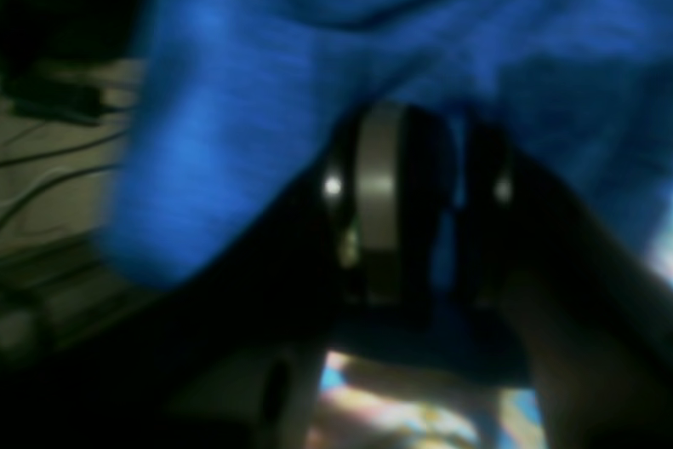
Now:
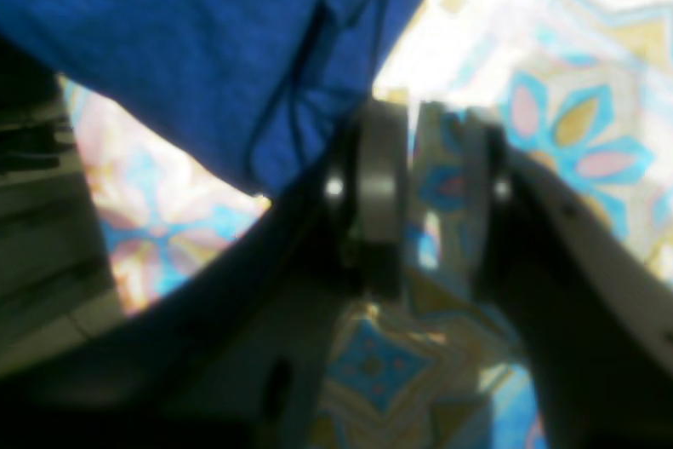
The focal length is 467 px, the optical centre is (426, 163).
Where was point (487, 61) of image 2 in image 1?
hidden
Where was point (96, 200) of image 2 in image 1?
hidden
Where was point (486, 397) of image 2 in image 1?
out of view
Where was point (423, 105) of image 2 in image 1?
hidden
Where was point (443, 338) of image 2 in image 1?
out of view
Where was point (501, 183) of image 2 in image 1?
on the gripper
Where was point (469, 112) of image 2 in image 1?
hidden
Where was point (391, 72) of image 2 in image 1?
hidden
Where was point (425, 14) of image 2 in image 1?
hidden
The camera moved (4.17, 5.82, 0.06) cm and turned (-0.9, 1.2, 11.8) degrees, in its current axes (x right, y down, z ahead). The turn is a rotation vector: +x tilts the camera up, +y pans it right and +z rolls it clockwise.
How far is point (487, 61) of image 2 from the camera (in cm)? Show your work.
Match in image 1: hidden, so can't triangulate
Depth ≈ 15.0 cm
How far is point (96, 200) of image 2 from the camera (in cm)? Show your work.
Match in image 1: hidden, so can't triangulate
Depth ≈ 16.4 cm
